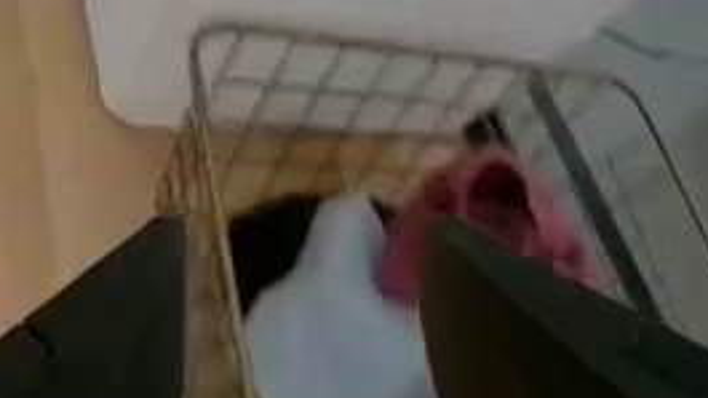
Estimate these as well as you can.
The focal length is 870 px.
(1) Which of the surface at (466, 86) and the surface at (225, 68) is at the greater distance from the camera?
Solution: The surface at (466, 86).
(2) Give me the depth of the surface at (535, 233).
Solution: About 39.7 cm.
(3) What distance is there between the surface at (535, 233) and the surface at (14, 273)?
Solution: About 24.4 cm.
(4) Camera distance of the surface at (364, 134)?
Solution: About 55.1 cm.
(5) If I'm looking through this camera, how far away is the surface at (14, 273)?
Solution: About 40.7 cm.
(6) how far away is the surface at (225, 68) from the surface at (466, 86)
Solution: About 15.9 cm.
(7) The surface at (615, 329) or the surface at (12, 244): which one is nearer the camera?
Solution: The surface at (615, 329).
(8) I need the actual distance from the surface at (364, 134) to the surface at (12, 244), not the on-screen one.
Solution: About 23.2 cm.
